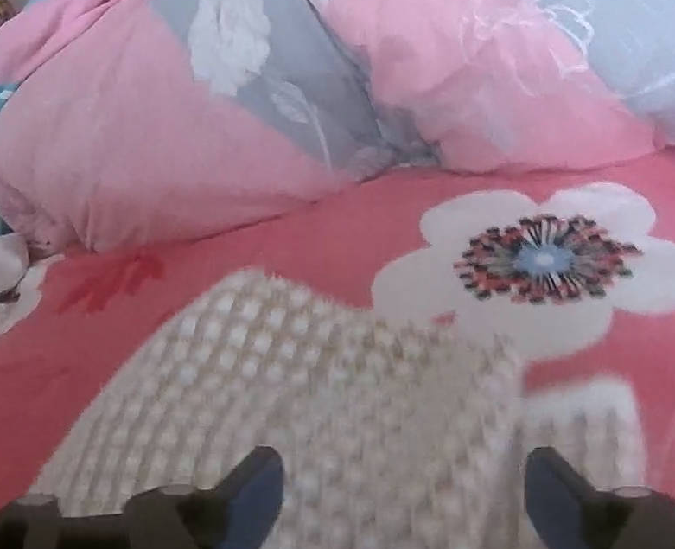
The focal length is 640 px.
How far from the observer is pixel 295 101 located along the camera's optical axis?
599 mm

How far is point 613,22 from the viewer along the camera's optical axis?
0.451 meters

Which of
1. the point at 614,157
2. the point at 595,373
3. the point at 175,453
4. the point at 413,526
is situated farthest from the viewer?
the point at 614,157

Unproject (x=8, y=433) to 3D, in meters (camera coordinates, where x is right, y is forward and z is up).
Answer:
(-0.251, 0.432, -0.114)

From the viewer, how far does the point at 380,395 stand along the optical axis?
245 millimetres

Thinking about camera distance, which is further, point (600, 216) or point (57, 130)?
point (57, 130)

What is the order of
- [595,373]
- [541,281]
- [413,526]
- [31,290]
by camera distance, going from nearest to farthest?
[413,526], [595,373], [541,281], [31,290]

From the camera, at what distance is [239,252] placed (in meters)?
0.604

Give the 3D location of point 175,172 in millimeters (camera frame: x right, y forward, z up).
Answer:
(-157, 611, 100)

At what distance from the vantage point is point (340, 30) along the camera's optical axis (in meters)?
0.558

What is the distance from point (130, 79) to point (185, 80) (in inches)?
2.48

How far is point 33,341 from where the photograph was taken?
563 mm

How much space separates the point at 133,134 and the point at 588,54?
1.387 feet

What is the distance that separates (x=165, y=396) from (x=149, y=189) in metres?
0.388

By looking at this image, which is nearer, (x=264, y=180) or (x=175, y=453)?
(x=175, y=453)

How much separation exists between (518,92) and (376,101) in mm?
145

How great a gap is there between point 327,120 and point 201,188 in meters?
0.137

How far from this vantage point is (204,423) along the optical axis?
254mm

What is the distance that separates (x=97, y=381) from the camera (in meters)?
0.468

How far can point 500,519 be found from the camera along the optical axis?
7.87 inches

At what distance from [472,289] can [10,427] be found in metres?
0.363

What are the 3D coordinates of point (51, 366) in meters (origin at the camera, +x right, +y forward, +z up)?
(-0.245, 0.510, -0.073)

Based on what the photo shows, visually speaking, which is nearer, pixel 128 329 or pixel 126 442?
pixel 126 442
